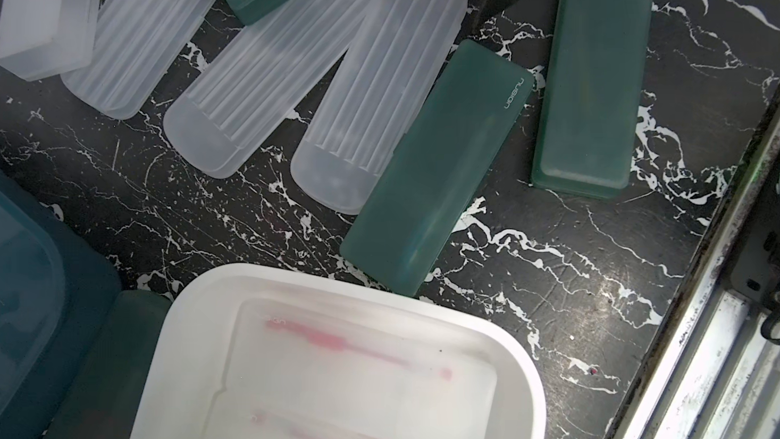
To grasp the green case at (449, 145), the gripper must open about 7.1 cm.
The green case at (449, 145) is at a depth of 28.2 cm.
